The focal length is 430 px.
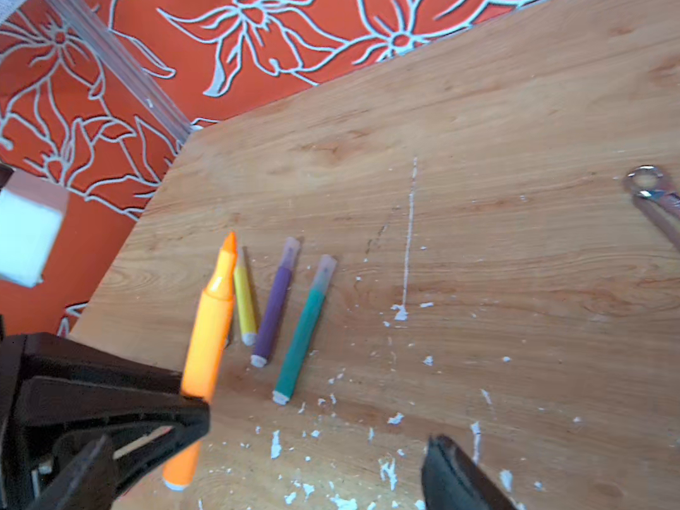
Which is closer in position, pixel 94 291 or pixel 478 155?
pixel 478 155

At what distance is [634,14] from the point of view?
409 mm

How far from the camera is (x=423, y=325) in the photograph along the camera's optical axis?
0.34m

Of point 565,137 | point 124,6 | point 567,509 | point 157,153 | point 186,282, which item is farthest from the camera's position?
point 157,153

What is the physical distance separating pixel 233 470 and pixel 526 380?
0.758ft

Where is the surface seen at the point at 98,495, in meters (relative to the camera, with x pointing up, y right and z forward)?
(-0.043, -0.046, 0.078)

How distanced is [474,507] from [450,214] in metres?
0.33

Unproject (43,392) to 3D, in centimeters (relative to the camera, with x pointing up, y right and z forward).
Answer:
(-5.0, -11.4, 15.1)

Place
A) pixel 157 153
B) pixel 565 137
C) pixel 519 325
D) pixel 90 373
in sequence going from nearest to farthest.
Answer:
pixel 90 373 < pixel 519 325 < pixel 565 137 < pixel 157 153

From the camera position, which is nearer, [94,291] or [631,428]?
[631,428]

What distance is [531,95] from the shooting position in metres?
0.42

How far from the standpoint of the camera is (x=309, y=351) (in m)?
0.38

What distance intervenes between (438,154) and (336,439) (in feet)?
0.87

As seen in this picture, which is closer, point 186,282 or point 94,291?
point 186,282

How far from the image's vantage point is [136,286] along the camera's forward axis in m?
0.60

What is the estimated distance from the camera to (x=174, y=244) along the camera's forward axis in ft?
2.02

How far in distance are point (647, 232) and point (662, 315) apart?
54mm

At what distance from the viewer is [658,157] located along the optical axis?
32.8 cm

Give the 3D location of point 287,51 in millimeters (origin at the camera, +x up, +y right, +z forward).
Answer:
(310, -88, 660)

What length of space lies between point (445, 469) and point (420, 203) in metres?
0.34

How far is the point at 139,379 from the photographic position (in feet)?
0.61

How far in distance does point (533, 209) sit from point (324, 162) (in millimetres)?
256

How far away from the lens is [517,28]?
482 millimetres
